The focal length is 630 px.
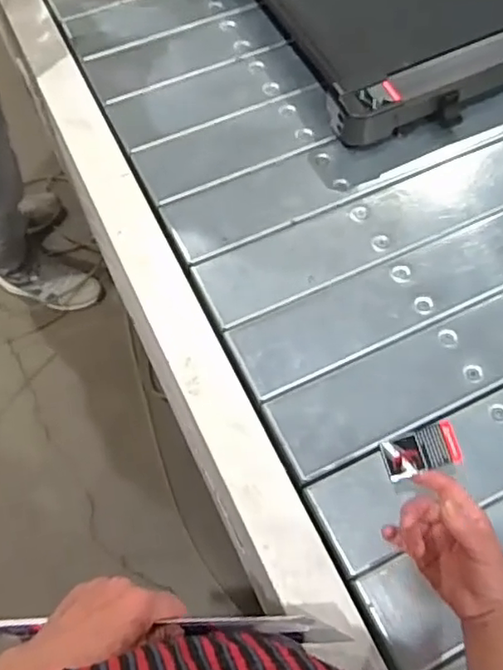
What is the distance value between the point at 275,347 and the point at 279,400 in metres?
0.065

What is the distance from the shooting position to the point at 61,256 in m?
1.574

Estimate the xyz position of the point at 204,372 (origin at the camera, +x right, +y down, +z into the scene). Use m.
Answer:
(-0.053, 0.042, 0.711)

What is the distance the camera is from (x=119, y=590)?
45.9 centimetres

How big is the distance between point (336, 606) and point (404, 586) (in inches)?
2.73

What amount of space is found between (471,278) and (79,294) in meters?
1.068

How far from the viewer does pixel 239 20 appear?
0.990 meters

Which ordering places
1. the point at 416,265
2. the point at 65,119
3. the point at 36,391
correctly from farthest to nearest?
1. the point at 36,391
2. the point at 65,119
3. the point at 416,265

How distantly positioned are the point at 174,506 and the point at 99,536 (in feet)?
0.547

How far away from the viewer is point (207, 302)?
76.2 cm

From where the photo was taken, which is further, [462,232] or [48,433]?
[48,433]

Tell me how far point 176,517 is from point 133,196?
775 millimetres

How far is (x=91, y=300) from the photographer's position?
1.578 m

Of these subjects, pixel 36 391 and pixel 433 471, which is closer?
pixel 433 471

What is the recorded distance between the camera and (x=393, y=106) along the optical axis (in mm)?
810

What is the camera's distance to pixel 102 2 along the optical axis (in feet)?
3.383

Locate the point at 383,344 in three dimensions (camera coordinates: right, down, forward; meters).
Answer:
(0.152, 0.011, 0.727)

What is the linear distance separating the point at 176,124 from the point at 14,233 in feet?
1.937

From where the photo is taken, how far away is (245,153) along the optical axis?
871 millimetres

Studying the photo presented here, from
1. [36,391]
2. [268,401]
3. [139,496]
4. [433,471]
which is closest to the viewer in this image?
[433,471]

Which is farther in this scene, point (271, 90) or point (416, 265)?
point (271, 90)

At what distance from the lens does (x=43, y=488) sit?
1.403 meters

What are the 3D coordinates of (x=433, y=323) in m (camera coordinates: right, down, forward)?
(0.216, -0.014, 0.747)
